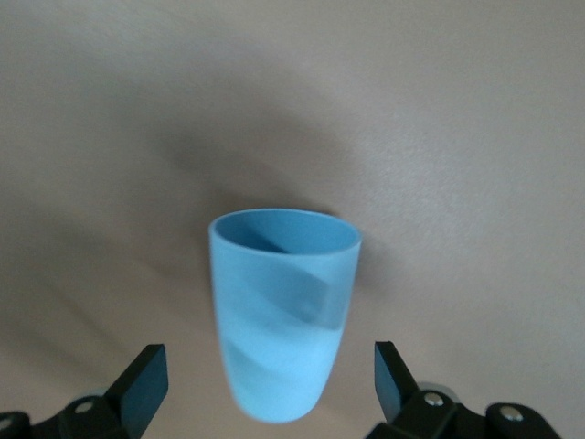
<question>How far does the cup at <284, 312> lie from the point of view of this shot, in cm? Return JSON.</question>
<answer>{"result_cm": 15.2}</answer>
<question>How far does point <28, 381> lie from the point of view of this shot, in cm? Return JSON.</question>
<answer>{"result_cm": 25.3}</answer>
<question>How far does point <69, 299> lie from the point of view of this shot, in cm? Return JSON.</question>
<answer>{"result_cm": 23.8}</answer>
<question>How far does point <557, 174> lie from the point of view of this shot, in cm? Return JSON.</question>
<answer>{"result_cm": 20.2}</answer>
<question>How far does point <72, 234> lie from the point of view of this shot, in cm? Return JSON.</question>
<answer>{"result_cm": 22.8}</answer>
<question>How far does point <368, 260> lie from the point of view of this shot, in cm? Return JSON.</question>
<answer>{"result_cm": 21.9}</answer>
